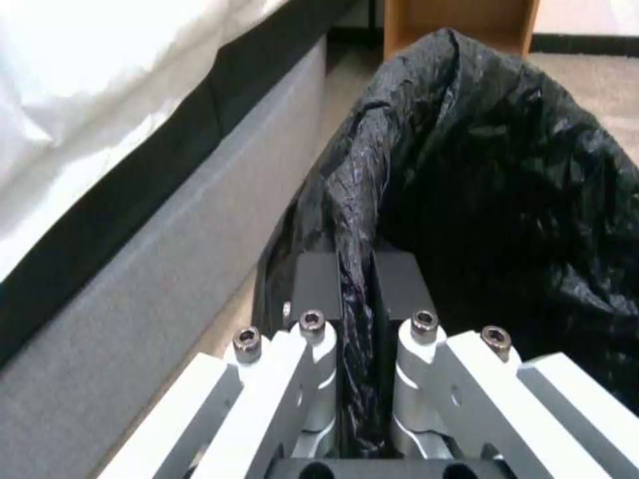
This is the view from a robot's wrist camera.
camera-to-pixel <368, 150> distance (cm): 13.1
camera-to-pixel <99, 31> distance (cm): 26.0
camera-to-pixel <554, 209> distance (cm): 19.4
